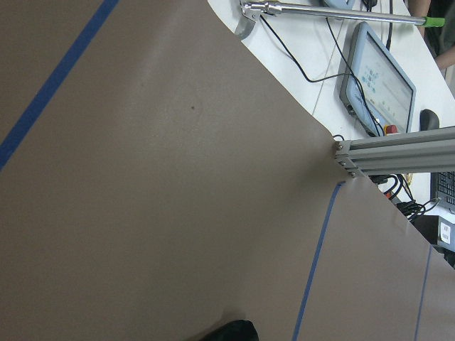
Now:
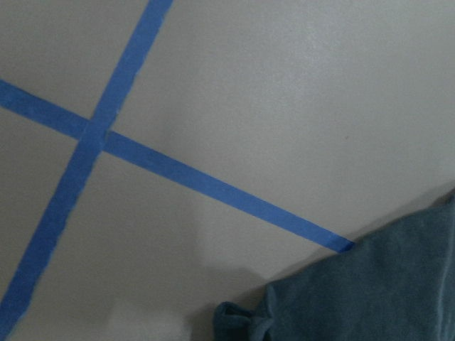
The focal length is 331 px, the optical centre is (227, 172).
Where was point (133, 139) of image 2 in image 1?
out of view
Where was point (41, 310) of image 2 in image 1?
out of view
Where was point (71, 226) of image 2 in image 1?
out of view
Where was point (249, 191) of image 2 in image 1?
out of view
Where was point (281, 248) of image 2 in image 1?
out of view
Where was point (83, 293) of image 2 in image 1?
out of view
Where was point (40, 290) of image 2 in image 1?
out of view
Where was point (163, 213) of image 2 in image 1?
out of view
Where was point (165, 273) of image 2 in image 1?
out of view
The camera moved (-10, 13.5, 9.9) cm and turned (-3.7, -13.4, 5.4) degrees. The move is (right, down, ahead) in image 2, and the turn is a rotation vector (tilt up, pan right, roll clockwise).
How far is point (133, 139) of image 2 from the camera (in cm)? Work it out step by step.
Same point in image 1: out of view, so can't triangulate
Depth ~ 15.5 cm
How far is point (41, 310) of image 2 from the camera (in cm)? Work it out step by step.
Same point in image 1: out of view, so can't triangulate
Depth ~ 13.6 cm
